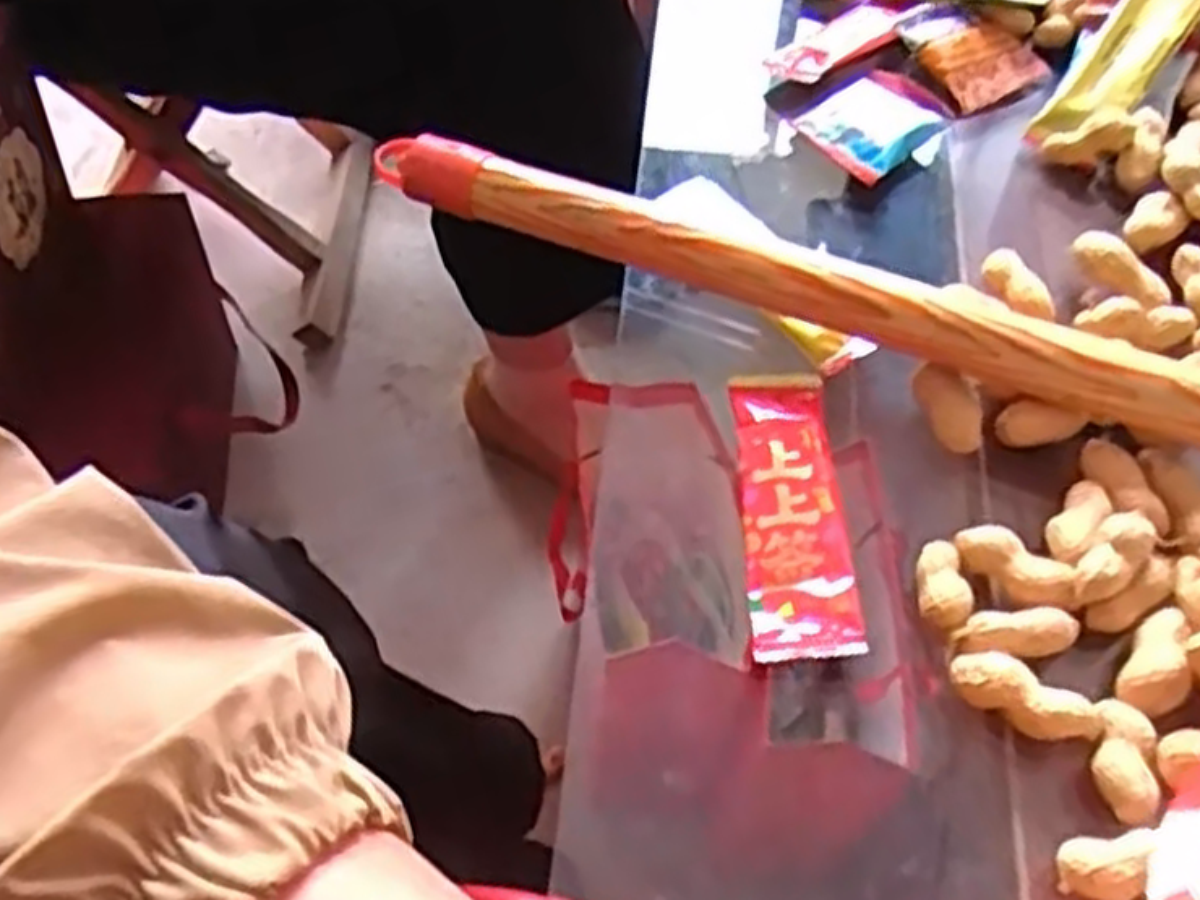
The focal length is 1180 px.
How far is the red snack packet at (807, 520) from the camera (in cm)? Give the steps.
Opposite edges: (786, 375), (811, 659)
True size ≈ 9.5 cm
Size in the image = √((811 − 786)² + (659 − 375)²) = 285 px
Depth = focal length × true size / size in the image = 1180 × 9.5 / 285 = 39.3 cm
